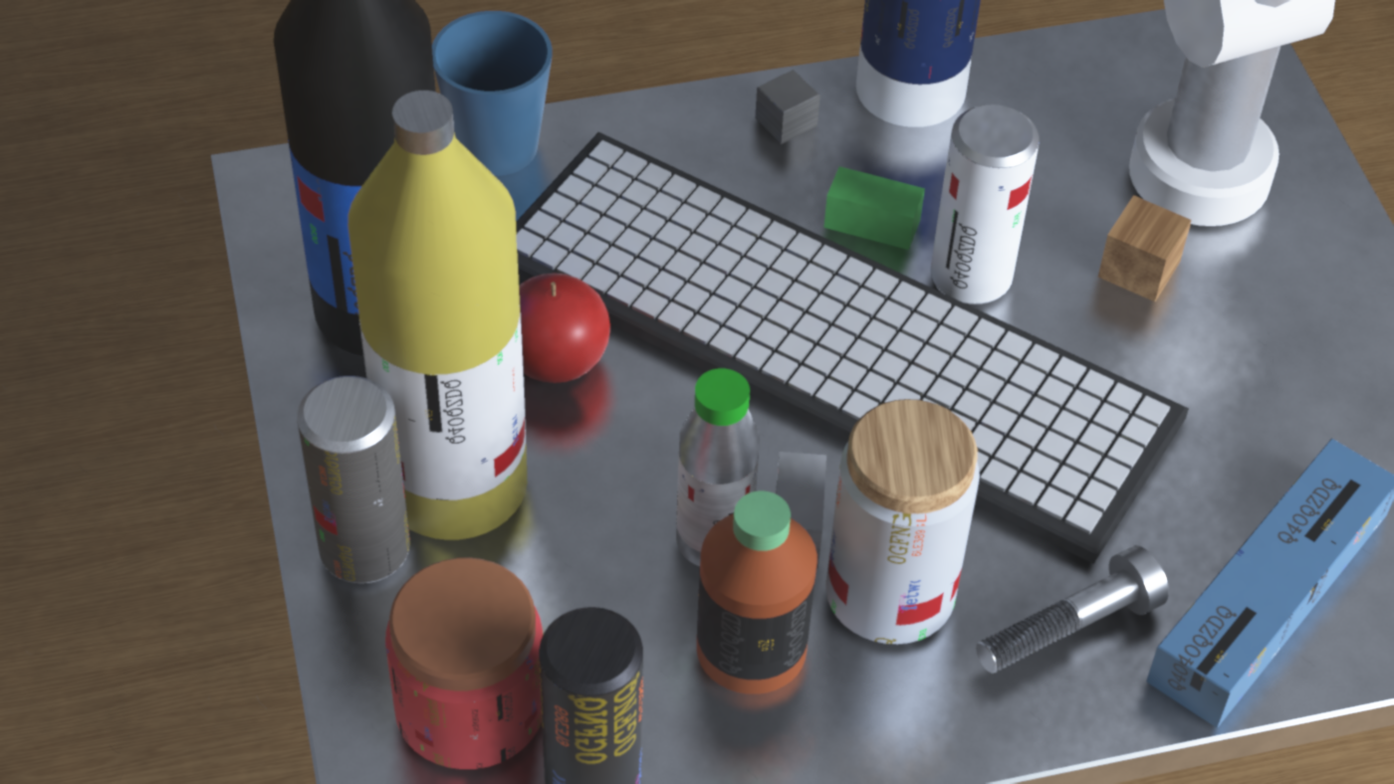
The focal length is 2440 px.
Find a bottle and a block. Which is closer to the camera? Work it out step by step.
Bottle: pixel (714, 458), depth ≈ 134.9 cm
Block: pixel (787, 106), depth ≈ 162.7 cm
Depths: 134.9 < 162.7
Answer: bottle
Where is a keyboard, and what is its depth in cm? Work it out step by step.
Location: (847, 337)
Edge pixels: (539, 195), (1142, 486)
Apparent size = √((1142 - 539)² + (486 - 195)²) = 670 px
Real size ≈ 43.4 cm
Depth = focal length × real size / apparent size = 2440 × 43.4 / 670 = 158.1 cm
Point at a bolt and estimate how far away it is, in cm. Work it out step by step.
Location: (1081, 608)
Edge pixels: (979, 659), (1162, 567)
Apparent size = √((1162 - 979)² + (659 - 567)²) = 205 px
Real size ≈ 12.1 cm
Depth = focal length × real size / apparent size = 2440 × 12.1 / 205 = 144.0 cm
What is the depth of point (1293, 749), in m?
2.077
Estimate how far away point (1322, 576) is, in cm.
139.2
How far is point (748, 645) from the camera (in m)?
1.337
